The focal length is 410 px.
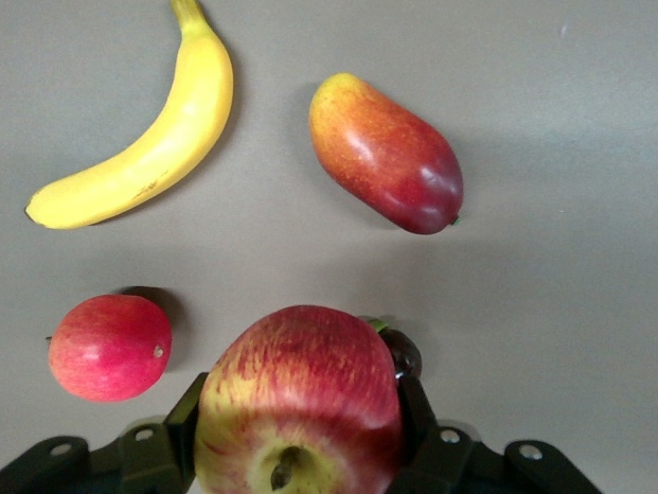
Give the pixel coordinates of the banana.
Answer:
(140, 139)

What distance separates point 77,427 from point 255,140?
30.0cm

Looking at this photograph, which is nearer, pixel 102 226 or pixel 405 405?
pixel 405 405

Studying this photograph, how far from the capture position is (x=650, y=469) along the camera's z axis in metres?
0.352

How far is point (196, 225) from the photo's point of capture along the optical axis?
1.044ft

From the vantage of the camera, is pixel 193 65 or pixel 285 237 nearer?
pixel 193 65

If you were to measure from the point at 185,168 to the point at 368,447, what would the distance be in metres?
0.230

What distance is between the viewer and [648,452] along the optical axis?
0.348 metres

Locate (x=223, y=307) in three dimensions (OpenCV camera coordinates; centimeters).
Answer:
(-8.6, 4.9, 33.2)

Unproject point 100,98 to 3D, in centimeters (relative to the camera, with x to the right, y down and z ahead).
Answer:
(-16.7, -10.8, 29.9)

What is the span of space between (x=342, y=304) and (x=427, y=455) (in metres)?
0.226

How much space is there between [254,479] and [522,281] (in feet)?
0.886

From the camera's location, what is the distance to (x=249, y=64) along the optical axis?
29.1 centimetres

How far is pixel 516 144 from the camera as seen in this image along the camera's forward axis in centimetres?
29.4

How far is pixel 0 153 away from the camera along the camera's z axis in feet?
1.020

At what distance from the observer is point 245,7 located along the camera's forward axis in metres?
0.283

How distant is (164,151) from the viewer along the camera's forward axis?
0.269m

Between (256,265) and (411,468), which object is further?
(256,265)
